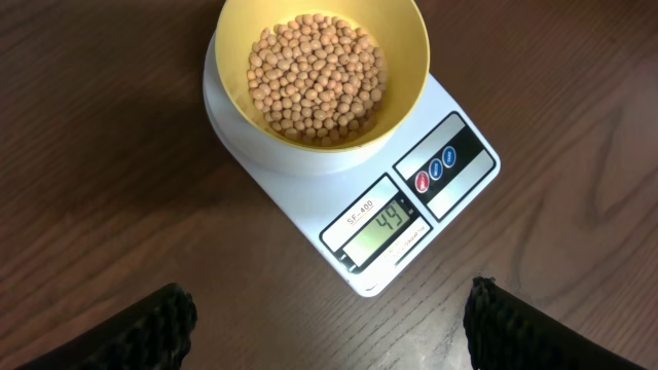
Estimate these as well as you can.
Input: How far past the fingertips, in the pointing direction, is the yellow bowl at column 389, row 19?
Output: ~16.4 centimetres.
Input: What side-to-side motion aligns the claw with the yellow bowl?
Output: 3.7 centimetres right.
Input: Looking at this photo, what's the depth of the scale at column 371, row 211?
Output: ~24.1 centimetres.
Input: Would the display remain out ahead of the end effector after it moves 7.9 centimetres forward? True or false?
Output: True.
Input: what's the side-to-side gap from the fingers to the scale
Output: 2.9 centimetres right.
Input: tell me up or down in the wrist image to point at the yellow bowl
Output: Up.
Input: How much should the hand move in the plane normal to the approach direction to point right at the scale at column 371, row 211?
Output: 2.9 centimetres right, then 5.0 centimetres down.
